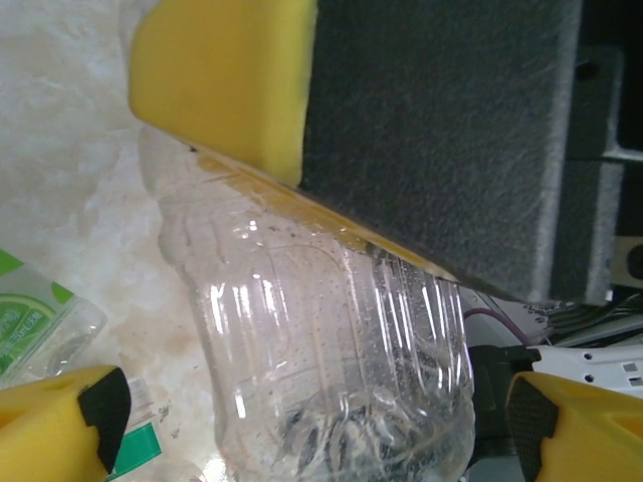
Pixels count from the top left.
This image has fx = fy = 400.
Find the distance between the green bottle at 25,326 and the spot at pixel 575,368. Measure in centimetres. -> 37.6 cm
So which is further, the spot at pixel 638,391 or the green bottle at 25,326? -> the spot at pixel 638,391
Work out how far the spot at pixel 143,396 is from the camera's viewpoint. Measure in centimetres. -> 23.7 cm
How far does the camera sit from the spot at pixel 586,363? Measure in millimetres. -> 309 mm
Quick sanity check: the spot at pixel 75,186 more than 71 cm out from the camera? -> nope
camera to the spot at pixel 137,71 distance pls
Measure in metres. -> 0.062 m
